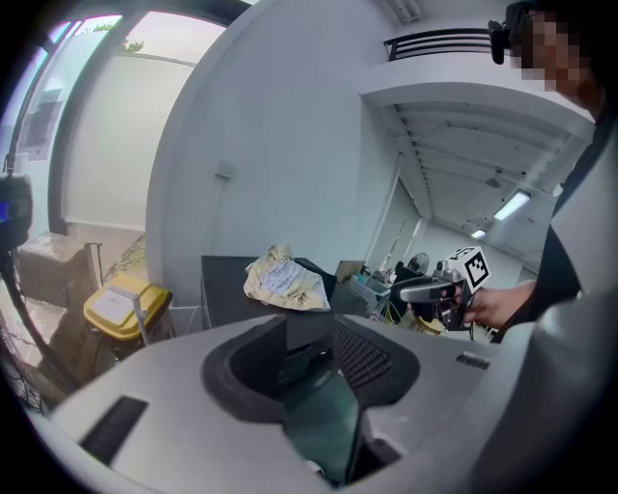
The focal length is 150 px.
the machine at pixel x=232, y=288 depth (cm): 43
the surface at x=337, y=229 z distance from camera (cm): 145
range the surface at x=337, y=229 to the machine at pixel x=232, y=288 (cm): 119
